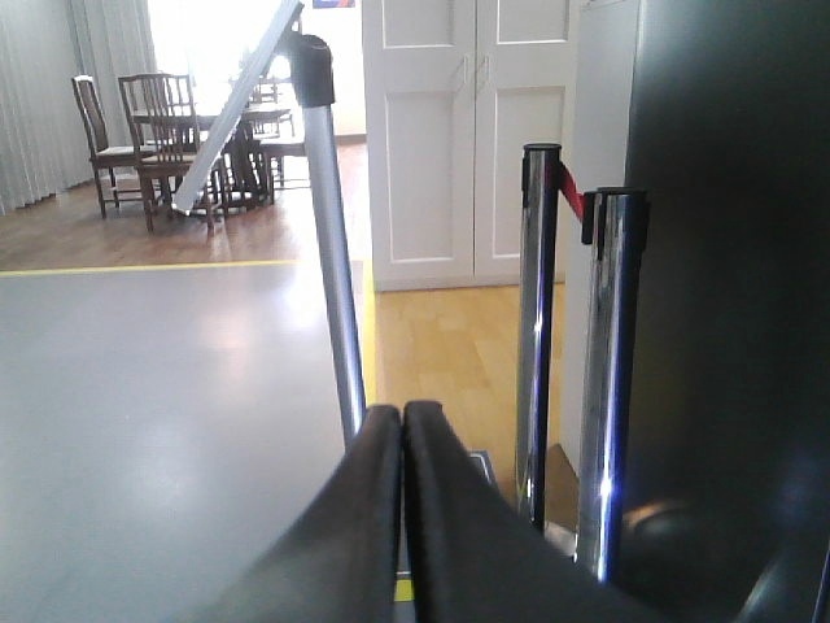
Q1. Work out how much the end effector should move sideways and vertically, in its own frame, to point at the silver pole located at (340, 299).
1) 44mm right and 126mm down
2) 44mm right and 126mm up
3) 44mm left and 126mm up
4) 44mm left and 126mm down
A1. 4

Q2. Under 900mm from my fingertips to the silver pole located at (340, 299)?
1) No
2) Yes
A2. 2

